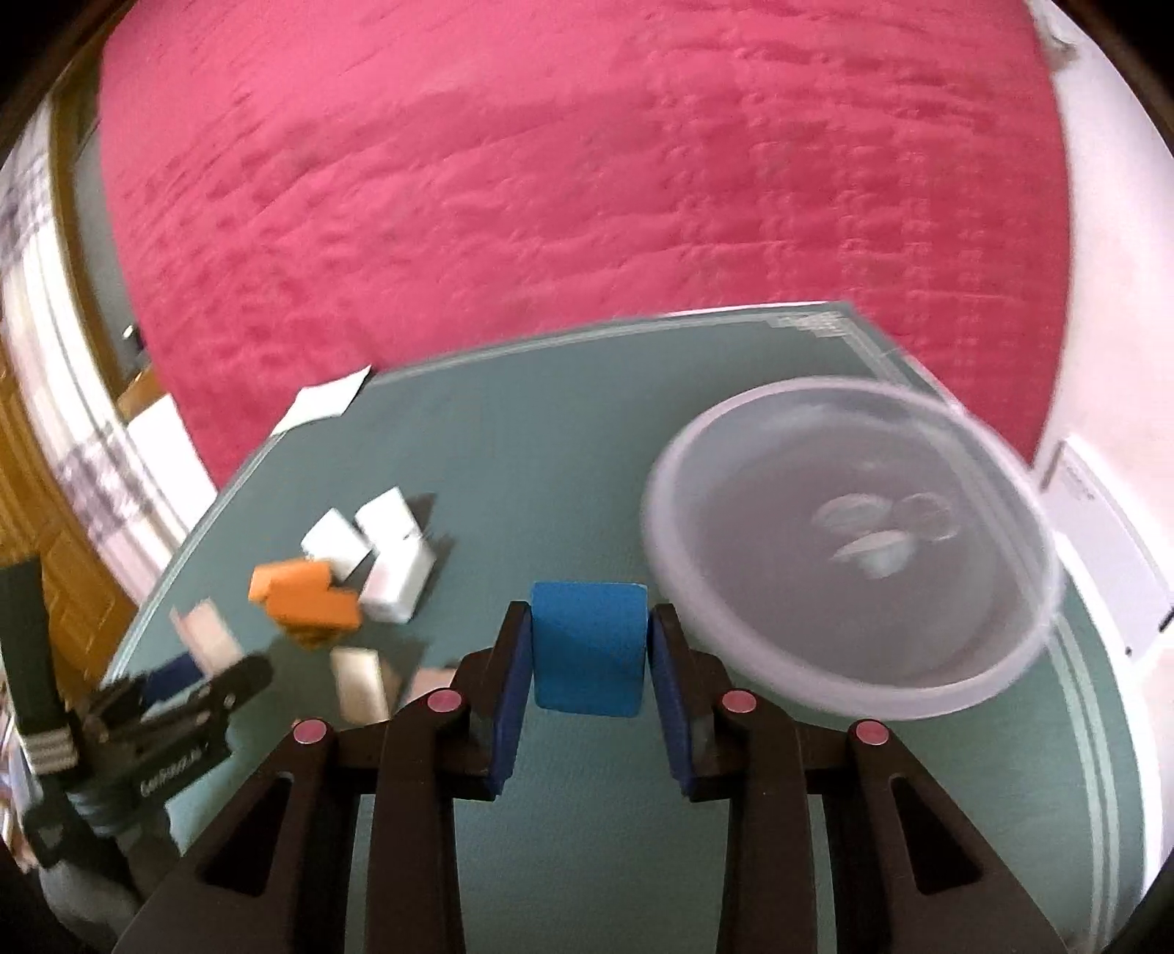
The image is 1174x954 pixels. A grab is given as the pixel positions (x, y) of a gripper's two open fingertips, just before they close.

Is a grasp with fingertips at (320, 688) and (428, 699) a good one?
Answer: Yes

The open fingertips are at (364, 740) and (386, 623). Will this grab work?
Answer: No

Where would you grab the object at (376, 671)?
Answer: [[333, 688], [410, 698]]

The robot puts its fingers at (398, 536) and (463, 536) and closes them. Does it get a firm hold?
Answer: No

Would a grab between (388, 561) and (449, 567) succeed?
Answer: Yes

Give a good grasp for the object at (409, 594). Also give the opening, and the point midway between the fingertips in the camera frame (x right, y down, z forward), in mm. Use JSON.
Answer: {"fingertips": [[352, 637], [453, 542]], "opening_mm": 86, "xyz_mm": [-108, 53, 244]}

